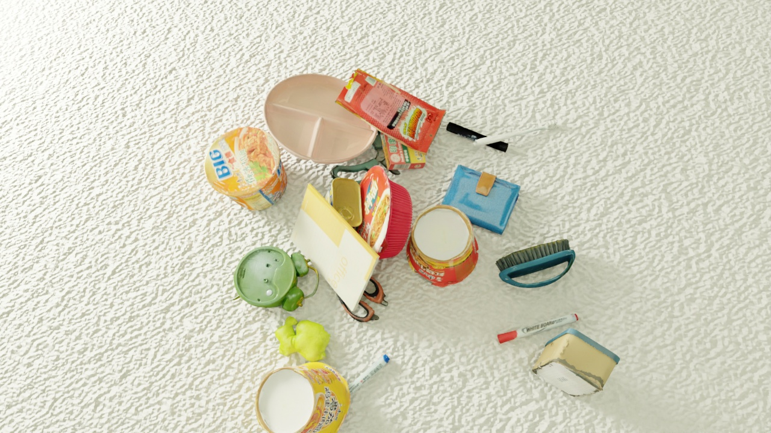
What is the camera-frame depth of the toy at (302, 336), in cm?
101.2
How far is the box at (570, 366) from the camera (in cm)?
87.6
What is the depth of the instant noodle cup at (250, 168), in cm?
110.4
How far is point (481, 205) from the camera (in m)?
1.054
